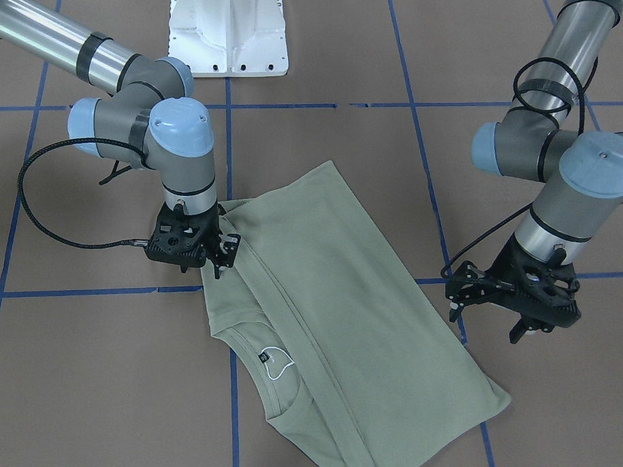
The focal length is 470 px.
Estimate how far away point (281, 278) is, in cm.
83.7
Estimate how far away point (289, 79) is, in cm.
103.3
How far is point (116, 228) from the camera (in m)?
0.877
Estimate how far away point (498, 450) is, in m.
0.748
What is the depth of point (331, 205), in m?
0.887
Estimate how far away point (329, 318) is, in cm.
80.8
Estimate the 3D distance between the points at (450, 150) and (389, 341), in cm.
43.5
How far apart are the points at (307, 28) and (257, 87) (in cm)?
22.1
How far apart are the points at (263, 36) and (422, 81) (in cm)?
37.5
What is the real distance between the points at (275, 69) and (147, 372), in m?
0.674
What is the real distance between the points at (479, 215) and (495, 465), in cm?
44.1
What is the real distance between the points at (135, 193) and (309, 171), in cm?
34.1
